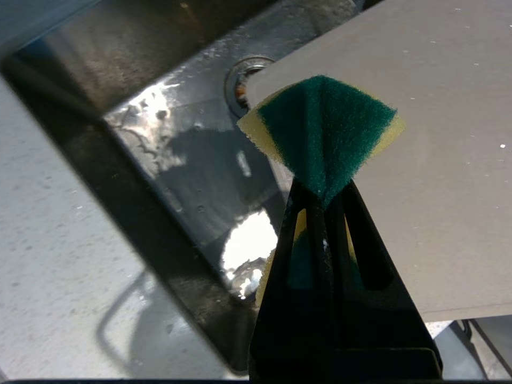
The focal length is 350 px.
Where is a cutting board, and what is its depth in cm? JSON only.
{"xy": [496, 190], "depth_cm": 24.3}
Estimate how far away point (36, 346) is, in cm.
33.2
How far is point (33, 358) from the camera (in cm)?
33.0
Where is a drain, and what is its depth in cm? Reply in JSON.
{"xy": [235, 99], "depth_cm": 59.5}
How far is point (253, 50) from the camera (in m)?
0.61
